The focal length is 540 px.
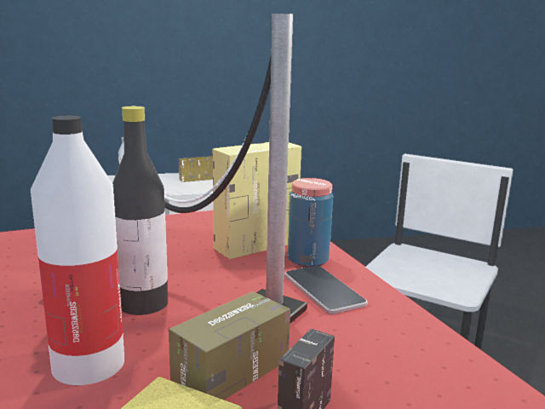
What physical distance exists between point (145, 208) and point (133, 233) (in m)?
0.041

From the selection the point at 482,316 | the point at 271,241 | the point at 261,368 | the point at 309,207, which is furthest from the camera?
the point at 482,316

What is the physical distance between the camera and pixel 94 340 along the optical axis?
63.2 cm

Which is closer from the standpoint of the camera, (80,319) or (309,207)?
(80,319)

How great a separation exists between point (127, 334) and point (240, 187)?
0.341 meters

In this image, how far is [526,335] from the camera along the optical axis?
8.257 ft

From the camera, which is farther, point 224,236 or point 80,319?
point 224,236

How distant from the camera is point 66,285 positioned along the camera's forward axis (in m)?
0.604

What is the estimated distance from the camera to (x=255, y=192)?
1.000 m

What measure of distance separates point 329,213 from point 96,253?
1.527 feet

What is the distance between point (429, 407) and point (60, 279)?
0.442 m

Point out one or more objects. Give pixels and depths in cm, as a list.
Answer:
- box (229,345): 60.8 cm
- jar (310,221): 95.1 cm
- bottle (77,259): 59.7 cm

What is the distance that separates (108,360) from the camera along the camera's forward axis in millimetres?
653

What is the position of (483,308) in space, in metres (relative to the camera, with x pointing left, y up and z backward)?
(-0.851, -0.421, -2.184)

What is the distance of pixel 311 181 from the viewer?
0.984 m

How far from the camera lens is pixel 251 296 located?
0.708 metres

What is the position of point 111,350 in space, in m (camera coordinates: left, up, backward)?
(0.194, -0.177, -0.654)

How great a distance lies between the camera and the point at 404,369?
69.1 centimetres
